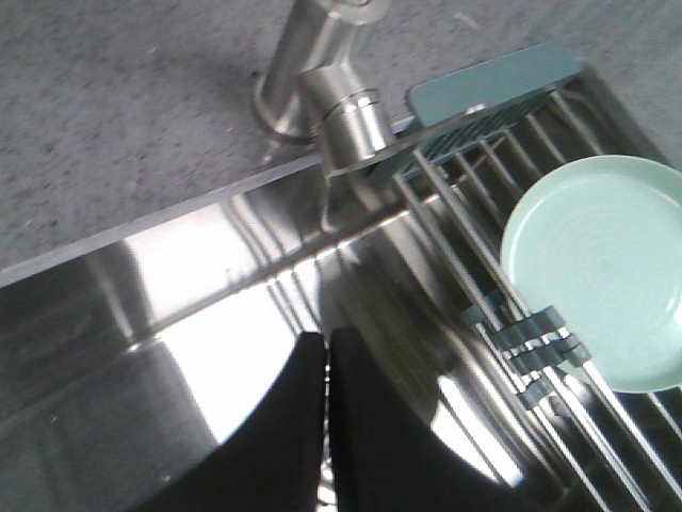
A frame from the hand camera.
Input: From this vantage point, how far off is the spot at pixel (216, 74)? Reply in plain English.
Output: 32.4 cm or so.
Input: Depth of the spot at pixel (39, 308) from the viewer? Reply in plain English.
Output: That's 26.7 cm.
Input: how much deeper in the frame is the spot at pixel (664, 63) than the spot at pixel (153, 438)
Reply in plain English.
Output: About 13.1 cm.
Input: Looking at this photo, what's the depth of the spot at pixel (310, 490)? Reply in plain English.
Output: Somewhere near 6.2 cm.
